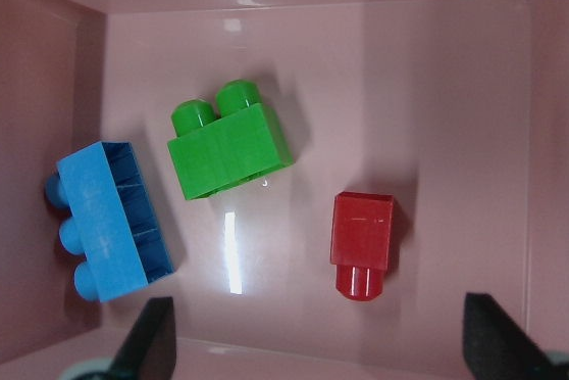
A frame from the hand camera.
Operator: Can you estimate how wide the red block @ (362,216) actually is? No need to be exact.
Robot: 30mm
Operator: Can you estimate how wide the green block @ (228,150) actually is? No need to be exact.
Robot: 68mm
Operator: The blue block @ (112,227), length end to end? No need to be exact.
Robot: 93mm
